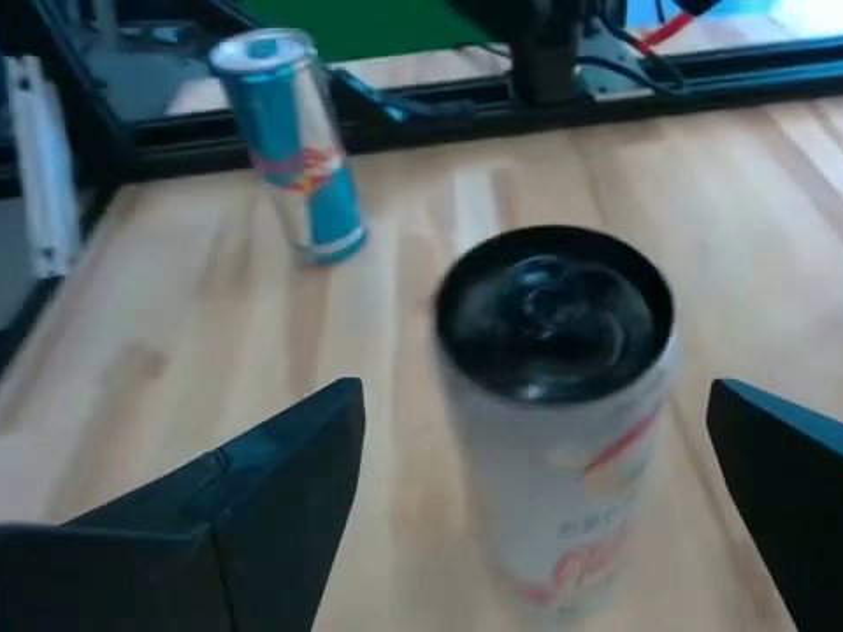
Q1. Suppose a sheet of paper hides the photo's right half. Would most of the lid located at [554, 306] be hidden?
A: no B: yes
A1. B

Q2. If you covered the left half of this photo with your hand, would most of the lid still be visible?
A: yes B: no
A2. A

